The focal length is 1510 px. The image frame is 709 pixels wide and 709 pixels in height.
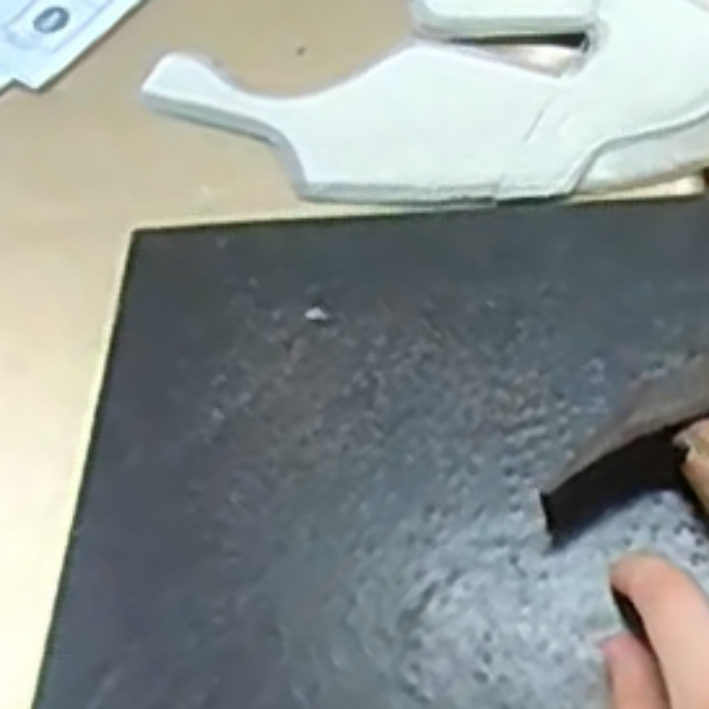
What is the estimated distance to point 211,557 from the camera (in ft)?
1.627

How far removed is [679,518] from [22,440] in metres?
0.236

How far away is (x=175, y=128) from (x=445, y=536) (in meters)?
0.226

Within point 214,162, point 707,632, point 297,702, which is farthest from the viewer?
point 214,162

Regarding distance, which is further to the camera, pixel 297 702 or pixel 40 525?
pixel 40 525

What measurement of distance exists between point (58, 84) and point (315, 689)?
31.0 cm

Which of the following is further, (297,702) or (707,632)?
(297,702)

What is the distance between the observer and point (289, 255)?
0.562m

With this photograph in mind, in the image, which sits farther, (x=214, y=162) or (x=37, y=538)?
(x=214, y=162)

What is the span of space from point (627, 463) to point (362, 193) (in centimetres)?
16.8

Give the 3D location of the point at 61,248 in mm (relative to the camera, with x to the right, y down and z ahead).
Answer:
(-112, -42, 598)

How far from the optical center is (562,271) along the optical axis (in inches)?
21.04

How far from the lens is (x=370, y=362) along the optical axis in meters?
0.522

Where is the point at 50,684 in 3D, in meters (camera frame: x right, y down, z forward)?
(-0.092, 0.100, 0.487)

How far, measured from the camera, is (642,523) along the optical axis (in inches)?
18.80

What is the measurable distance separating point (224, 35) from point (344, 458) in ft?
0.776

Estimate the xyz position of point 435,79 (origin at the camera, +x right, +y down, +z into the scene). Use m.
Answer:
(0.033, -0.113, 0.613)

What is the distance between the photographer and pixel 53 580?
0.517 m

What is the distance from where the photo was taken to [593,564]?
1.566 feet

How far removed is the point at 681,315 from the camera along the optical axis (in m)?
0.513

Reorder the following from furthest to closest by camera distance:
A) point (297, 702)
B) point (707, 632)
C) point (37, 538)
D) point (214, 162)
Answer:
point (214, 162), point (37, 538), point (297, 702), point (707, 632)

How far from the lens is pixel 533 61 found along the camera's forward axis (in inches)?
23.94

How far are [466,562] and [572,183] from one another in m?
0.171
